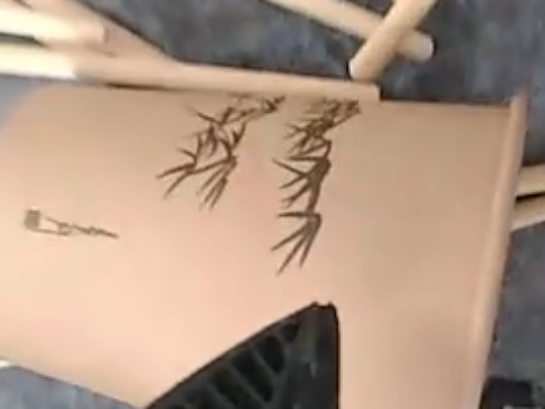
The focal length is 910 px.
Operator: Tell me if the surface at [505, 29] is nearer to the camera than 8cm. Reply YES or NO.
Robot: NO.
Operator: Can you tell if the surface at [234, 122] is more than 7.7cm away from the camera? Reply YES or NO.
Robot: YES.
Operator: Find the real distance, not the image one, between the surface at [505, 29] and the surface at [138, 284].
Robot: 8.6cm.
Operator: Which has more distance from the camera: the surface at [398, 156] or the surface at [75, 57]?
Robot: The surface at [75, 57].
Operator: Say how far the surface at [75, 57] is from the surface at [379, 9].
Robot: 6.1cm.
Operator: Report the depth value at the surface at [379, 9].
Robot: 18.0cm.
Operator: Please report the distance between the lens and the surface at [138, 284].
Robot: 17.1cm.
